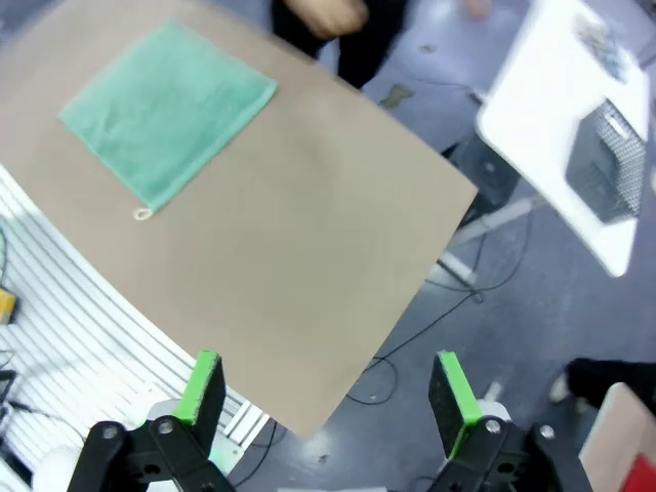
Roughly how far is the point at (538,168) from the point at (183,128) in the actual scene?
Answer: Around 80.7 cm
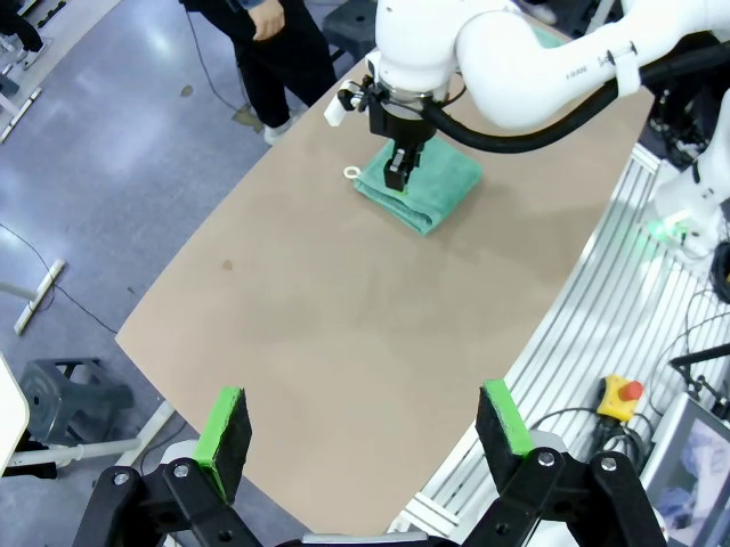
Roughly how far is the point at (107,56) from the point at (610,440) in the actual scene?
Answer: Around 326.0 cm
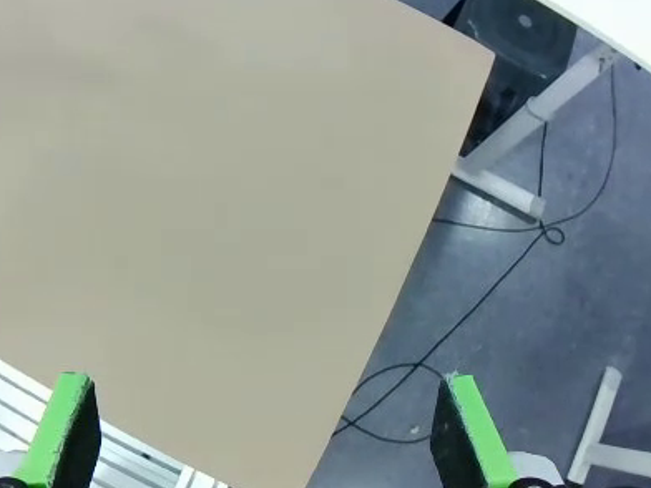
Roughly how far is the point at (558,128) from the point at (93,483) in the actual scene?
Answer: Around 161.4 cm
